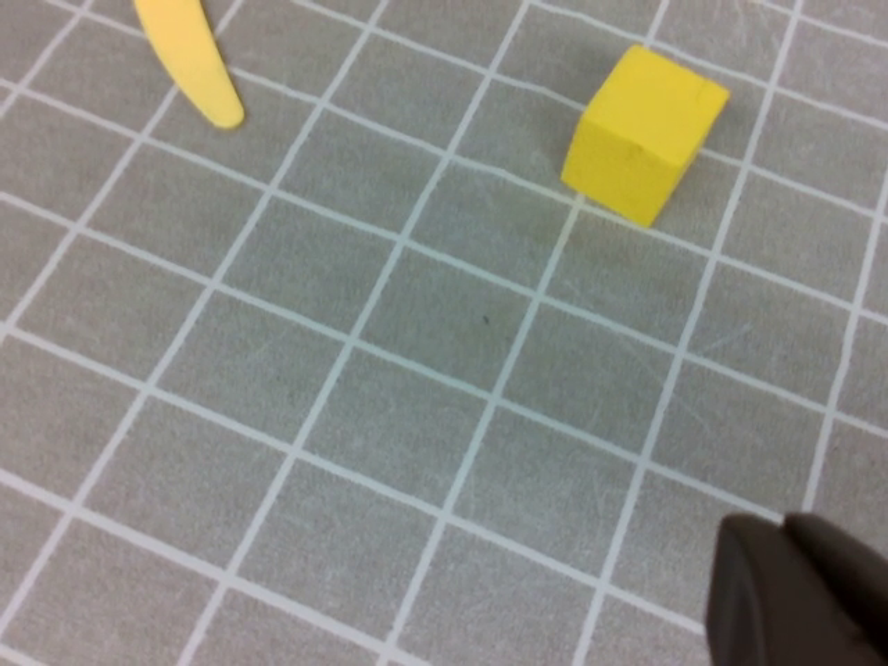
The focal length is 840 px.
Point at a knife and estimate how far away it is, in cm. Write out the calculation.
Location: (186, 56)
Edges: (167, 71), (219, 50)
Span in the image = sqrt((219 - 167)**2 + (71 - 50)**2) = 56 px
Physical span ~ 2.0 cm
Depth = focal length * physical span / span in the image = 840 * 2.0 / 56 = 30.0 cm
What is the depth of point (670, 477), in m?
0.252
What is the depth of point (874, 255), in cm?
28.7
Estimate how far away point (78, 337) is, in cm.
25.8
